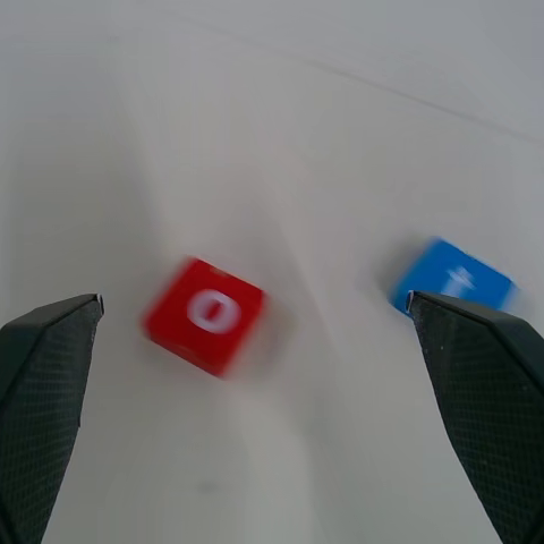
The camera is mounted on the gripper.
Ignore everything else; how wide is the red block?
3.0 cm.

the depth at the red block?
14.3 cm.

